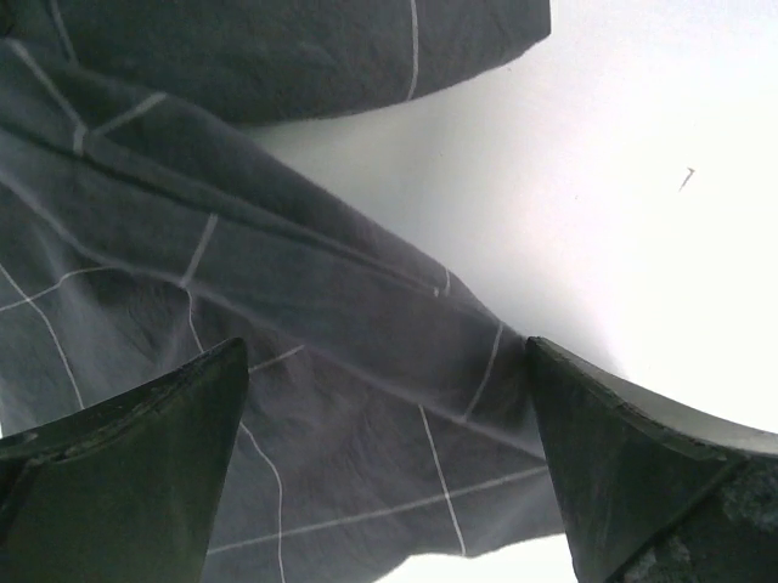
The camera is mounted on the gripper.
Query: L/R offset to the dark grey checked cloth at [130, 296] from the tips?
Result: left 5 inches
Query: Measured only along the gripper's pointing direction, how far away from the fingertips is the dark grey checked cloth?
Result: 3 inches
